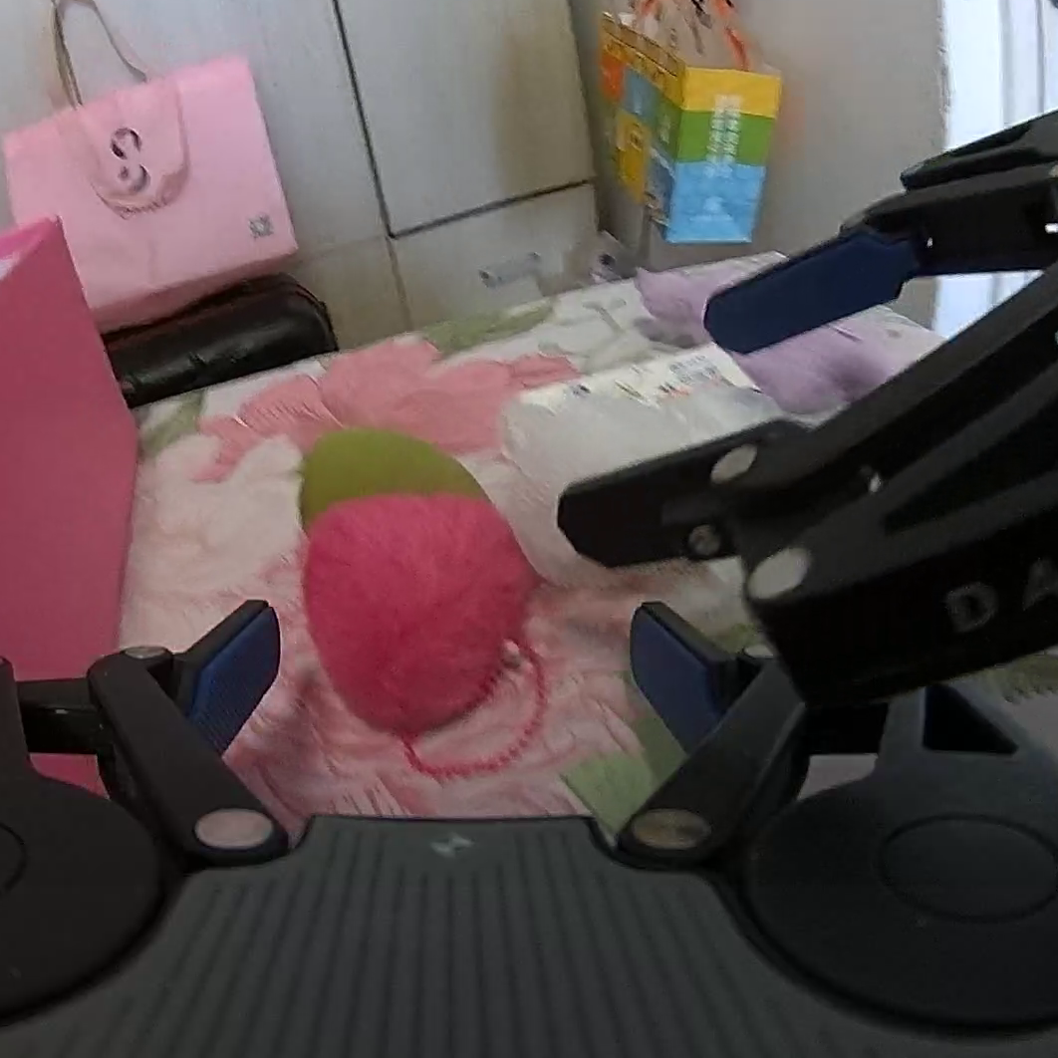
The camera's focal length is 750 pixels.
**Width across the pink yarn ball at x=418, y=588, please.
(A) 8.8 centimeters
(B) 5.4 centimeters
(C) 14.4 centimeters
(D) 23.4 centimeters**
B

**What's nearer the camera in this picture, the pink yarn ball at x=418, y=588 or the green ball at x=352, y=461?
(A) the pink yarn ball
(B) the green ball**
A

**Measure the green ball at x=352, y=461 to the pink yarn ball at x=418, y=588, straight line.
(A) 5.6 centimeters
(B) 12.2 centimeters**
A

